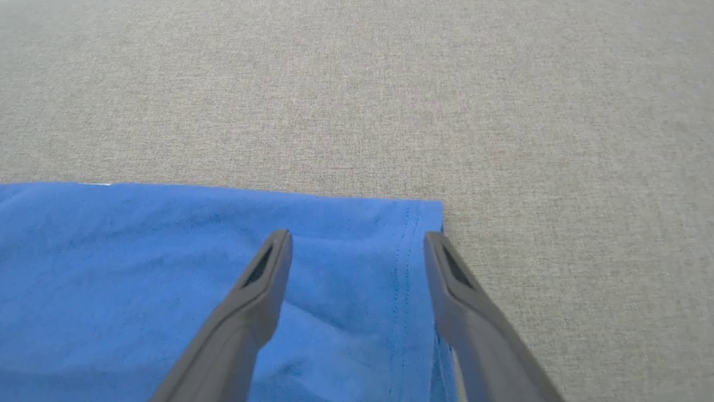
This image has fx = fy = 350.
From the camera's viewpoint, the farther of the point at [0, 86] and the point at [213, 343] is the point at [0, 86].
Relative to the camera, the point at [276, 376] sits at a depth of 15.9 cm.
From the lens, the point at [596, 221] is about 18.4 cm away.
